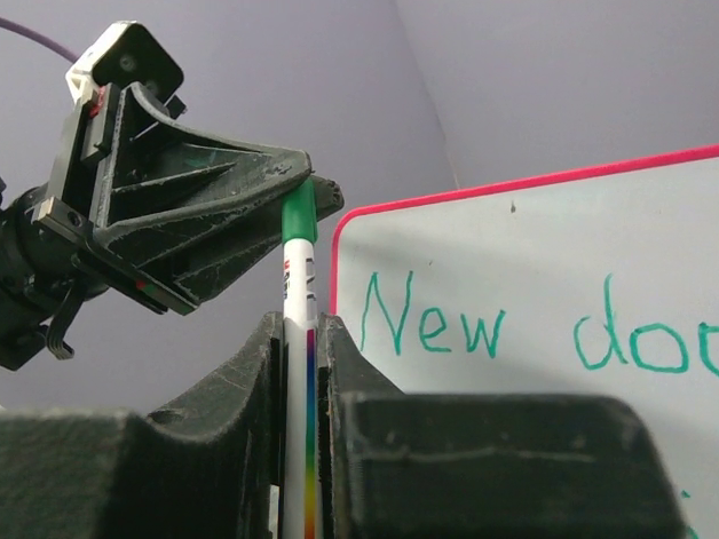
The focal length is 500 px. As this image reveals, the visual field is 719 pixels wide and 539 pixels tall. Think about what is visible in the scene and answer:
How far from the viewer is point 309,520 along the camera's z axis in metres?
0.104

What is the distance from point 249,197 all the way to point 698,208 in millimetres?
202

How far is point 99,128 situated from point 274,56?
2.055ft

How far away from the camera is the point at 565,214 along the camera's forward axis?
272 mm

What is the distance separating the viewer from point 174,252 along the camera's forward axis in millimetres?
188

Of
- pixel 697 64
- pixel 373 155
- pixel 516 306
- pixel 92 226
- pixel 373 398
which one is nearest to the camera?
pixel 373 398

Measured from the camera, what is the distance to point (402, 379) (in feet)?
1.083

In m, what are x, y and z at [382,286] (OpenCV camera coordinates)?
(0.016, 0.012, 0.348)

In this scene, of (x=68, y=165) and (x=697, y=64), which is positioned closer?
(x=68, y=165)

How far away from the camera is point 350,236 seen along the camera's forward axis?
371 millimetres

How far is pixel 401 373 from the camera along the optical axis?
33.2 cm

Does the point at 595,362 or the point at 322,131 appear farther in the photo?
the point at 322,131

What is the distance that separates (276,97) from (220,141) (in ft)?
2.067

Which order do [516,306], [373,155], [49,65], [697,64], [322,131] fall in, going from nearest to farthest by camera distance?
1. [516,306]
2. [697,64]
3. [49,65]
4. [322,131]
5. [373,155]

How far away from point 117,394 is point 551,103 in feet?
2.501

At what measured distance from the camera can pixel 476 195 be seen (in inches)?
12.05

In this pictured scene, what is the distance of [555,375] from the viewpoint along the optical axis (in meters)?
0.267

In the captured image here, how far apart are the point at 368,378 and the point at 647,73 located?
2.152 ft

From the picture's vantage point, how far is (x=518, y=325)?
28.3cm

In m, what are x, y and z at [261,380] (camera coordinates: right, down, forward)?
(-0.020, 0.022, 0.099)

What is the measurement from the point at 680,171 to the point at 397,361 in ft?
0.622

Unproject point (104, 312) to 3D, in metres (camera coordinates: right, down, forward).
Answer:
(-0.367, 0.063, 0.690)

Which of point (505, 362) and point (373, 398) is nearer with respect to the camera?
point (373, 398)
